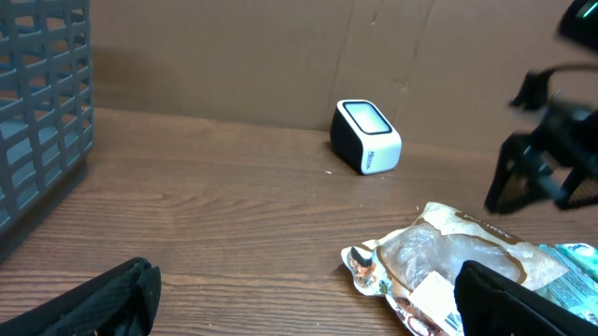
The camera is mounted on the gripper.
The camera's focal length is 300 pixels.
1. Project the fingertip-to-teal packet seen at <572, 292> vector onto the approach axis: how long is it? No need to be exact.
Around 16 centimeters to go.
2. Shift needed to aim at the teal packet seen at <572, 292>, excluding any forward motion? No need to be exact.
29 centimeters to the right and 18 centimeters down, then it's aligned.
